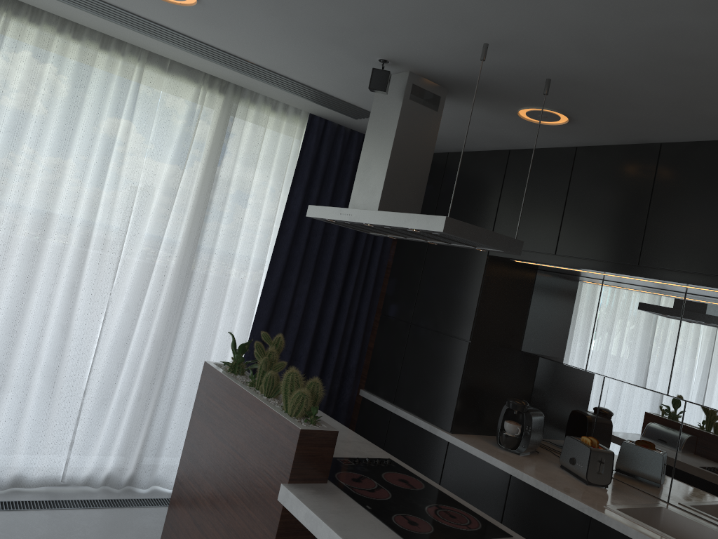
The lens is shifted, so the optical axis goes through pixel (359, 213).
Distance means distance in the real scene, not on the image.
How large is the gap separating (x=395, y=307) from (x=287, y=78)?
185 cm

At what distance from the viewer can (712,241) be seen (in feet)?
9.11

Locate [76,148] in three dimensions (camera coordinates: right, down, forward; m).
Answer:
(-1.60, -0.37, 3.51)

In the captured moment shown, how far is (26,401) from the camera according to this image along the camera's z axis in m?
3.38

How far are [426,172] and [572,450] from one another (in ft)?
5.90

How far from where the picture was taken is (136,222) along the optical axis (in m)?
3.66

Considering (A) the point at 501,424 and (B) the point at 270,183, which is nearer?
(A) the point at 501,424

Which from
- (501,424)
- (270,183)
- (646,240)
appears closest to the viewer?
(646,240)

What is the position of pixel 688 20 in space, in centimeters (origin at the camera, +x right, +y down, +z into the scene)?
(100, -59, 188)

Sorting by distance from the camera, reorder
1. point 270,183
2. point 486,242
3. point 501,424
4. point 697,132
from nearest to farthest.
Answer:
point 486,242 < point 697,132 < point 501,424 < point 270,183

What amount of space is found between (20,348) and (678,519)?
11.7ft

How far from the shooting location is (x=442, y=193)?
171 inches

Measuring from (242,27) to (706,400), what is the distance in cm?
289

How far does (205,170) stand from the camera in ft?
12.8

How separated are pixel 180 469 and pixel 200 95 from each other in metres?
2.15

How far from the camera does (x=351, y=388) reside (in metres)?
4.51

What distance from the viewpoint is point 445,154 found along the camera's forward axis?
4.41 metres

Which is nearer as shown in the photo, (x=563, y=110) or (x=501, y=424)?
(x=563, y=110)

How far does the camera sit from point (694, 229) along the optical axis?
2.85 metres

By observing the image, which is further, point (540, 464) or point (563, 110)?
point (540, 464)

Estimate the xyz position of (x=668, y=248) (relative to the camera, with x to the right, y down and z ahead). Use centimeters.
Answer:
(146, 16, 293)

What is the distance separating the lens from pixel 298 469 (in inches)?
92.1

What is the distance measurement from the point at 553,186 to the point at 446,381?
1.37 m
